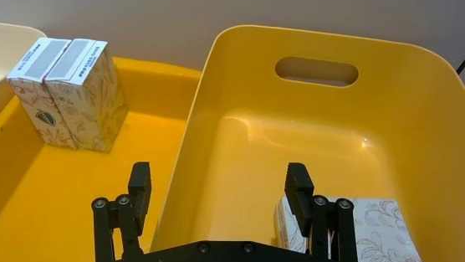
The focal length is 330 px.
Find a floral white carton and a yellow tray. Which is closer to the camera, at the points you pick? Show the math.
Floral white carton: pixel (83, 84), depth ≈ 27.2 cm
Yellow tray: pixel (382, 136), depth ≈ 34.6 cm
Compare the depths: 27.2 < 34.6
Answer: floral white carton
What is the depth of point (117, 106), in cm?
35.1
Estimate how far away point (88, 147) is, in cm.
34.0
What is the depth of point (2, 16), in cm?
37.5
